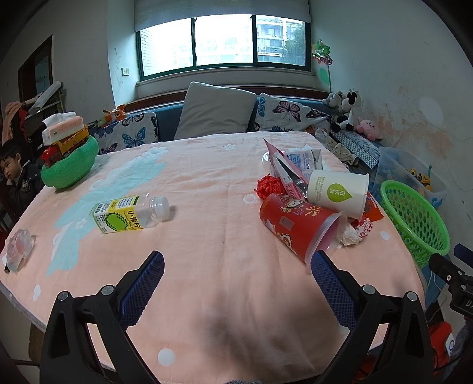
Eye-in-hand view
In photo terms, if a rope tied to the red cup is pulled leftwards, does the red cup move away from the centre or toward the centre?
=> toward the centre
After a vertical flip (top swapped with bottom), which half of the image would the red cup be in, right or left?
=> right
